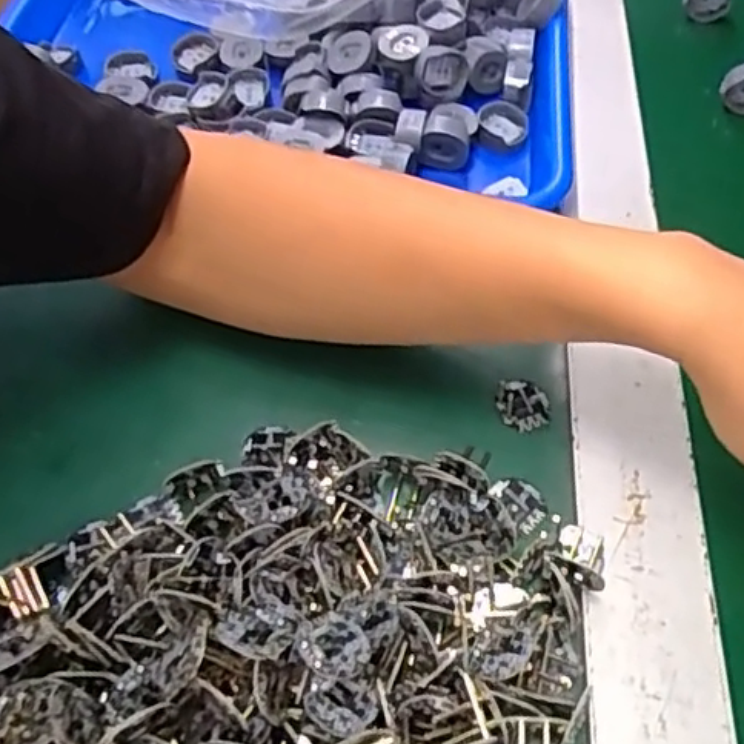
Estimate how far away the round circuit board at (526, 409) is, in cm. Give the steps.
Edges: (495, 405), (550, 405)
Real span ≈ 2.4 cm
Span in the image = 550 - 495 = 55 px
Focal length ≈ 870 px
Depth = focal length × real span / span in the image = 870 × 2.4 / 55 = 38.0 cm
